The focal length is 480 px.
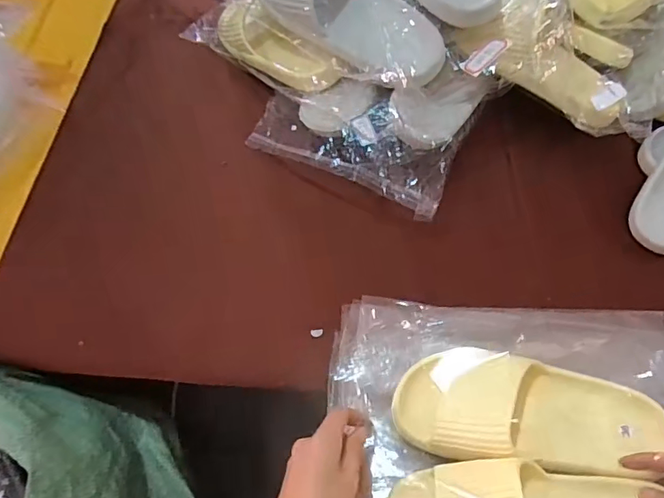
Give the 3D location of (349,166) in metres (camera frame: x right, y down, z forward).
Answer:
(0.023, -0.094, 0.557)

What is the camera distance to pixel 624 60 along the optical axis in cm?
58.2

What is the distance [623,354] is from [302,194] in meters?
0.42

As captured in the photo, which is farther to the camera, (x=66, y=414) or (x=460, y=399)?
(x=66, y=414)

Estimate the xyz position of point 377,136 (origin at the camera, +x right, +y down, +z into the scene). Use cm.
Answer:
(5.5, -12.9, 55.7)

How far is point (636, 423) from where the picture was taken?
405 millimetres

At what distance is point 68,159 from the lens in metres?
0.66

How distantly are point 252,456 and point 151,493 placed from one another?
15.4 centimetres

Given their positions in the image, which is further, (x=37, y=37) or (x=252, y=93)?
(x=37, y=37)

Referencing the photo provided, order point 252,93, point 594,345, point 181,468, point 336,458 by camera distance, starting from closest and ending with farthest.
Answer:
1. point 336,458
2. point 594,345
3. point 181,468
4. point 252,93

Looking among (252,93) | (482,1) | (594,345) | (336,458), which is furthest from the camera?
(252,93)

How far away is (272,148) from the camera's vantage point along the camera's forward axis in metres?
0.61

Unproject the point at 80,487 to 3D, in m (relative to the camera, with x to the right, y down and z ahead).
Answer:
(-0.241, 0.234, 0.501)

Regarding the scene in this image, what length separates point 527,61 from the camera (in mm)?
553

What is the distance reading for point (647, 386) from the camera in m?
0.47

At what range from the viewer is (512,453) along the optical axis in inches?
15.10

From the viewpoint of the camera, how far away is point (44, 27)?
0.86 meters

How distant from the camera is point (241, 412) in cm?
71.7

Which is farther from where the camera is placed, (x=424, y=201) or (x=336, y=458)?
(x=424, y=201)

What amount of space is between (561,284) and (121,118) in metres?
0.62

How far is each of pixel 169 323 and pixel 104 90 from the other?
1.211ft

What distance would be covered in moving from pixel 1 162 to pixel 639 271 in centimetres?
85.8
